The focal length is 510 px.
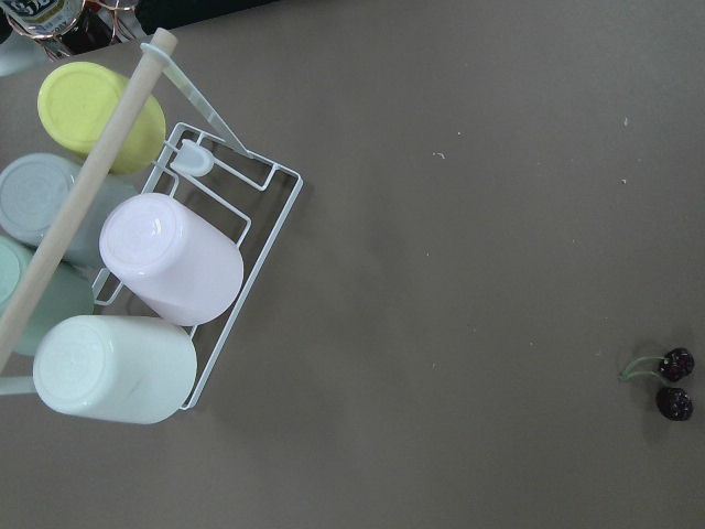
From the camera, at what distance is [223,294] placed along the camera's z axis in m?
0.360

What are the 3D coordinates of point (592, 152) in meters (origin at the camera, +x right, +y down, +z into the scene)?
(0.212, -0.102, 0.454)

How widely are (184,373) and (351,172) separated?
229mm

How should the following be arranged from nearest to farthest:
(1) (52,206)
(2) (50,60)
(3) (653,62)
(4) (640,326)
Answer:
1. (1) (52,206)
2. (4) (640,326)
3. (3) (653,62)
4. (2) (50,60)

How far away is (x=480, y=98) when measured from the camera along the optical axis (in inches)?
18.53

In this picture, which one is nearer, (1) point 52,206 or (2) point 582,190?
(1) point 52,206

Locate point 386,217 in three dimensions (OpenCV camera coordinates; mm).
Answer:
(30, -45, 461)

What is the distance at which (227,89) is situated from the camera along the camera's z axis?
495mm

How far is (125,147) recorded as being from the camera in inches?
14.25

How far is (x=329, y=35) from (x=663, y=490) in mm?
491

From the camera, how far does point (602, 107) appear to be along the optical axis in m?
0.459

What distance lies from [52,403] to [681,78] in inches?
21.81

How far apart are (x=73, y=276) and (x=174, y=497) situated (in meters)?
0.206

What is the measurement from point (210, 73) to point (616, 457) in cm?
49.8

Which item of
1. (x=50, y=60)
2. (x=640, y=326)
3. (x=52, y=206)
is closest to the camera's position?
(x=52, y=206)

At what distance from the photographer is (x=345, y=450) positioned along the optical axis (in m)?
0.431

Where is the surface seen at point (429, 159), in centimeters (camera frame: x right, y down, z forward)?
(6.9, -9.8, 46.6)

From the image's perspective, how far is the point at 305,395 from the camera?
441mm

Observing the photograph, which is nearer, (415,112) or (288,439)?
(288,439)

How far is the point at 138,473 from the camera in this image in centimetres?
44.3

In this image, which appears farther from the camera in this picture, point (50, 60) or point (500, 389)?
point (50, 60)

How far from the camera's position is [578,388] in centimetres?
42.3

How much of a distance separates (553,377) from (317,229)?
23.8cm
